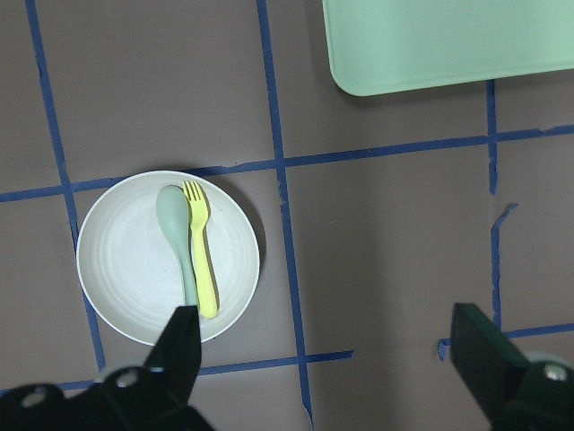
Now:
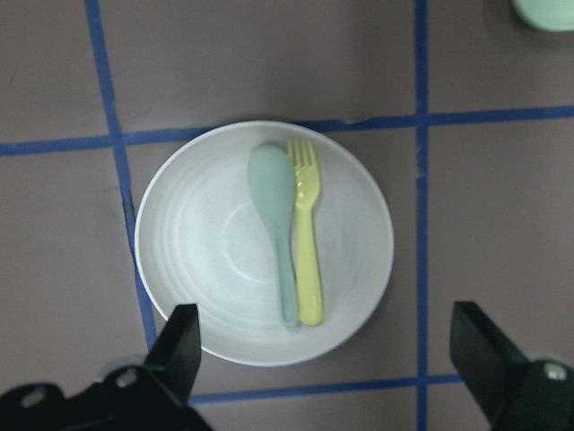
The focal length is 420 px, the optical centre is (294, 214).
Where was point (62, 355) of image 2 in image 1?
[29, 349]
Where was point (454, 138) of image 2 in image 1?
[303, 176]
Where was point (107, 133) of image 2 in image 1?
[59, 184]
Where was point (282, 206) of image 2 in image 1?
[180, 229]
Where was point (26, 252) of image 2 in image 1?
[3, 271]
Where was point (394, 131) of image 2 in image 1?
[260, 173]
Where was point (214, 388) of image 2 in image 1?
hidden
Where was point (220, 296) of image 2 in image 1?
[143, 299]
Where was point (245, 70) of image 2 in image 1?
[152, 137]
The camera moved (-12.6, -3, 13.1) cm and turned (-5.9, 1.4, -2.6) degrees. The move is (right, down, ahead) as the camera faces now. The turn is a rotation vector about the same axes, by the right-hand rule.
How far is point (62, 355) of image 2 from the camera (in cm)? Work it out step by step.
Same point in image 1: (29, 349)
Lens distortion: small
Corrected for the turn = (29, 349) rotated by (5.9, -1.4, 2.6) degrees = (17, 292)
Disparity in y = 292 - 355 = -63 px
Pixels from centre = 292 - 214 = 78 px
Depth = (focal length * move down - pixels from centre * move ahead) / disparity = (420 * (-3) - 78 * 13.1) / (-63) = (-1260 - 1021.8) / (-63) = -2281.8 / (-63) = 36.2 cm
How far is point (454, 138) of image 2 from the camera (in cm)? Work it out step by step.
Same point in image 1: (303, 176)
Lens distortion: small
Corrected for the turn = (303, 176) rotated by (5.9, -1.4, 2.6) degrees = (296, 132)
Disparity in x = 296 - 454 = -158 px
Pixels from centre = 296 - 294 = 2 px
Depth = (focal length * move right - pixels from centre * move ahead) / disparity = (420 * (-12.6) - 2 * 13.1) / (-158) = (-5292 - 26.2) / (-158) = -5318.2 / (-158) = 33.7 cm
